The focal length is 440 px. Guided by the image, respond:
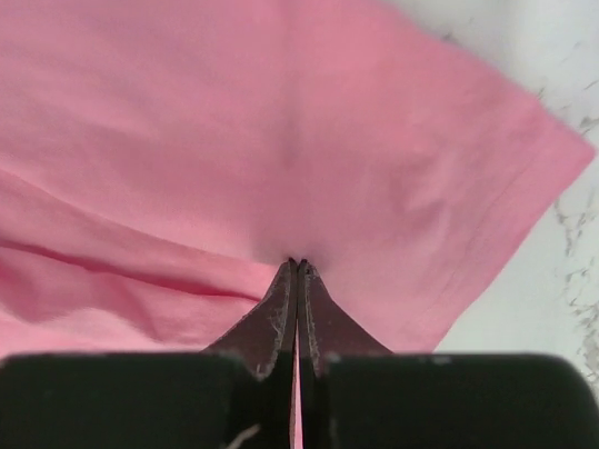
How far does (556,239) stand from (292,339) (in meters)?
0.177

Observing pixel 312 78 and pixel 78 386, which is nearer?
pixel 78 386

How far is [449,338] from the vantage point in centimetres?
22.1

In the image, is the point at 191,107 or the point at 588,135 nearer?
the point at 191,107

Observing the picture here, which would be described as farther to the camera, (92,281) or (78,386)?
(92,281)

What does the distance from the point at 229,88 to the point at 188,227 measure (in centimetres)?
5.7

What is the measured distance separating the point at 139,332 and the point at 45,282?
42 millimetres

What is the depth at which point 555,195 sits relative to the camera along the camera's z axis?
0.196 meters

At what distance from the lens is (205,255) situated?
0.180 metres

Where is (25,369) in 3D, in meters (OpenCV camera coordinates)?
(-0.021, 0.011, 0.034)

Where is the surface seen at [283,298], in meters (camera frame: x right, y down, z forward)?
(-0.004, 0.018, 0.109)

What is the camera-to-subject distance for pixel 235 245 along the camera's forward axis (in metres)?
0.180

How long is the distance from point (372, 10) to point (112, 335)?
0.166 m

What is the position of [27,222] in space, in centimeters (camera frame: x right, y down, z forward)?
(-10.7, -0.1, 17.0)

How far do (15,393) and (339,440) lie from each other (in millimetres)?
24

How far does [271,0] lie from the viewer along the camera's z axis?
15.7 centimetres

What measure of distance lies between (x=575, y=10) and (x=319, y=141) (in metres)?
0.118

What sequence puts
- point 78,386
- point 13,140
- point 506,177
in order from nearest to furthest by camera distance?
1. point 78,386
2. point 13,140
3. point 506,177

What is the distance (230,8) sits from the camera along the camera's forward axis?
0.511ft

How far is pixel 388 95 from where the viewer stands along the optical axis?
171 millimetres

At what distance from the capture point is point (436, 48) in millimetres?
167

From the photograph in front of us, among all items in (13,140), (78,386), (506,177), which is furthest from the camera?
(506,177)

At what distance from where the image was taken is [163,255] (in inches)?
7.03
